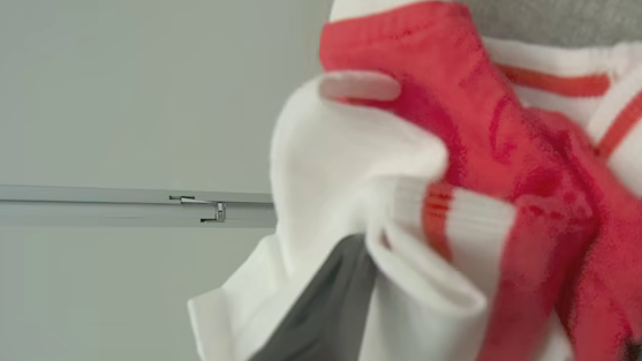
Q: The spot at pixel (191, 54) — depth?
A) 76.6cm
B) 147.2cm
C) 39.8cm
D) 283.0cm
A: A
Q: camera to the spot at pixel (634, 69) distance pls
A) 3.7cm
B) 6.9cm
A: B
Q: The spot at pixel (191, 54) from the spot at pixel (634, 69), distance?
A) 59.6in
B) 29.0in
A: B
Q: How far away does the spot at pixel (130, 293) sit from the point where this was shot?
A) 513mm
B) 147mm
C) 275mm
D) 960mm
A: D
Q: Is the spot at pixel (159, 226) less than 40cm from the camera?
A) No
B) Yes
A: A
